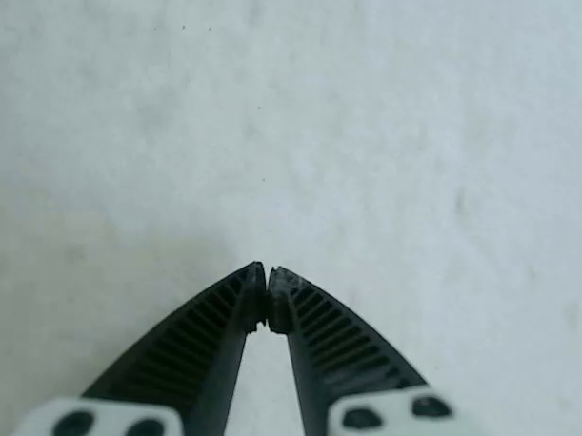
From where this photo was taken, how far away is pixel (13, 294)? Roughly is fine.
15 centimeters.
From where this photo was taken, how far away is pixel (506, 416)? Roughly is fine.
19 centimeters.
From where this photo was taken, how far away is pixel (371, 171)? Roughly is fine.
19 centimeters.
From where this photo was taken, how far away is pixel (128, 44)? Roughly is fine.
17 centimeters.
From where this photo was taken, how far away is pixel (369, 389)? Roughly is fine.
8 centimeters.
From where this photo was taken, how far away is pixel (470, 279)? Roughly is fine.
20 centimeters.
